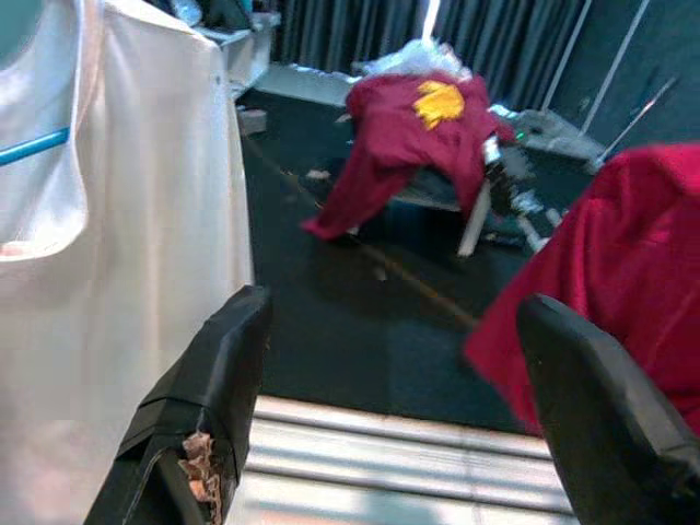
Looking at this photo, is the spot at pixel (18, 73) or the spot at pixel (639, 452) farther from where the picture was taken?
spot at pixel (18, 73)

Would you say the spot at pixel (477, 224) or the spot at pixel (618, 356) is farther from the camera?
spot at pixel (477, 224)

Depth-wise, how much farther is the spot at pixel (351, 440) than the spot at pixel (610, 193) in cm? Digits only.
54.7

If I'm looking through this camera, how far away is the spot at pixel (536, 354) in cm? Digits only.
9.7

Next, the distance between the spot at pixel (536, 354) and the spot at pixel (18, 73). In cm, please. Digits only.
31.5

Between the spot at pixel (618, 356) and the spot at pixel (639, 452), what's the distance in cm? Digits only.
1.5

Give an estimate of the distance between the spot at pixel (351, 440) and the spot at pixel (610, 193). In cm, please. Digits only.
77.1

